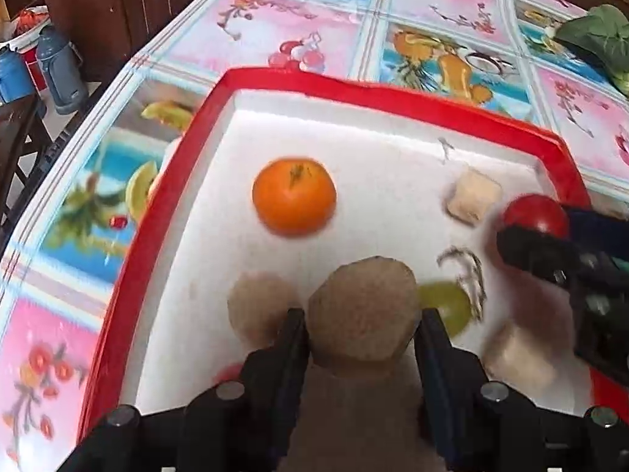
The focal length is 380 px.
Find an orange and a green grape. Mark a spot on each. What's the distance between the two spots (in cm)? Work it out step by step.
Orange: pixel (292, 189), depth ~ 14.3 cm
Green grape: pixel (445, 296), depth ~ 13.5 cm
Offset across the image ~ 7.0 cm
Depth offset = 14.3 - 13.5 = 0.8 cm
Total distance = sqrt(offset across the image**2 + depth offset**2) = sqrt(7.0**2 + 0.8**2) = 7.0 cm
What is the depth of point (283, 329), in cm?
10.2
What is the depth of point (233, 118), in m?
0.19
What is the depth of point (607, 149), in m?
0.26
